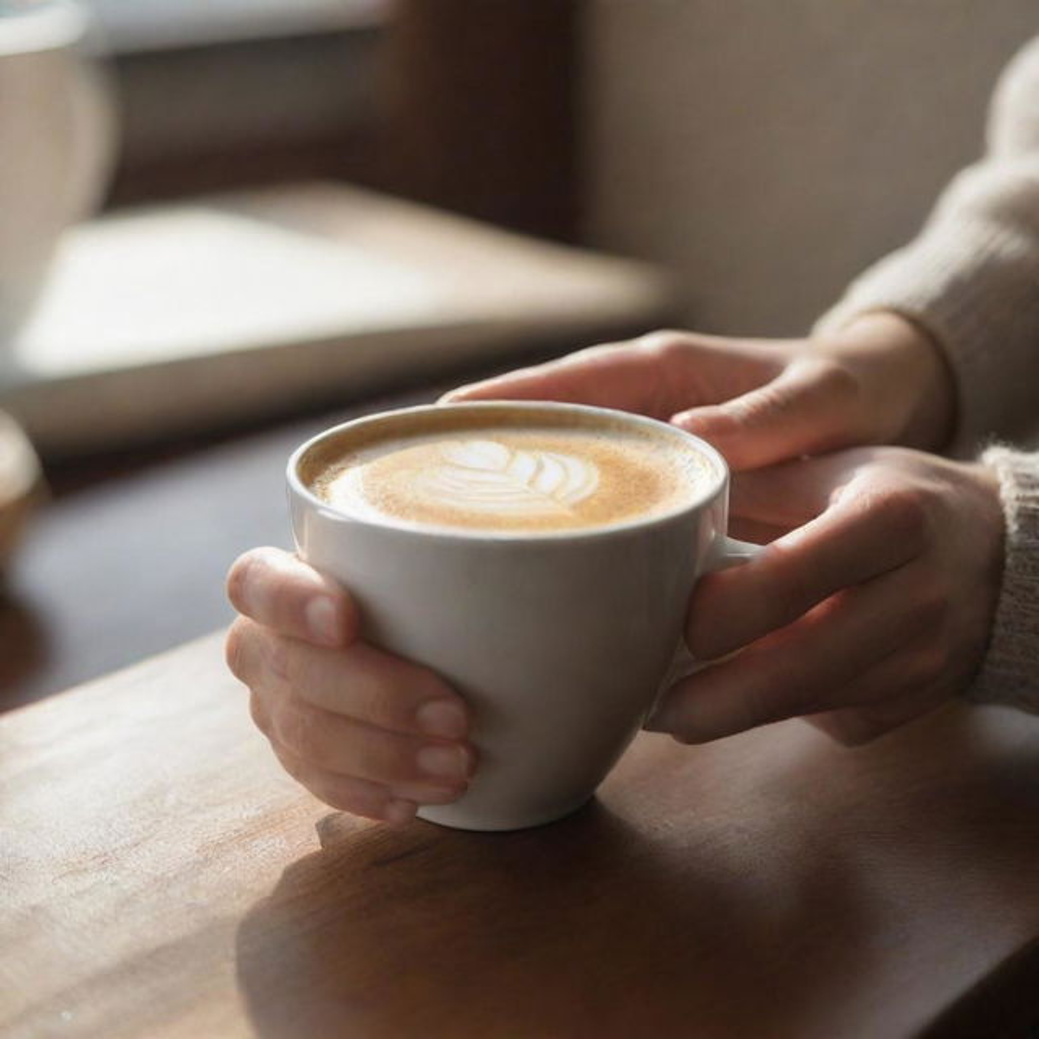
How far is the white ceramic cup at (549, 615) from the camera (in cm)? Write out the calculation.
Opposite edges: (295, 545), (755, 548)
Actual size ≈ 14.4 cm
Size in pixels = √((755 − 295)² + (548 − 545)²) = 460 px
Focal length ≈ 1410 px
Distance = focal length × actual size / size in pixels = 1410 × 14.4 / 460 = 44.1 cm
